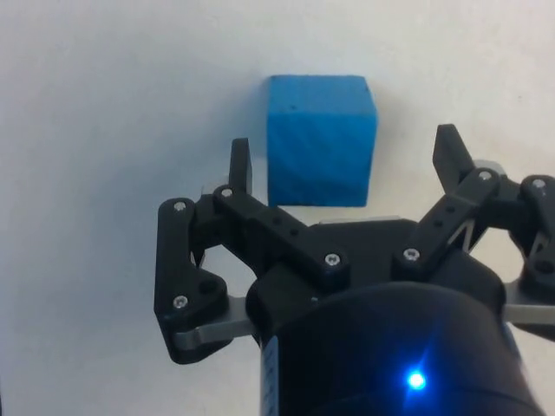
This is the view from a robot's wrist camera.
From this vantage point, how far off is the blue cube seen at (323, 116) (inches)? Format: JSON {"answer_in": 9.1}
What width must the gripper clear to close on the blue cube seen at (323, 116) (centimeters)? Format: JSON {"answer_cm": 4.8}
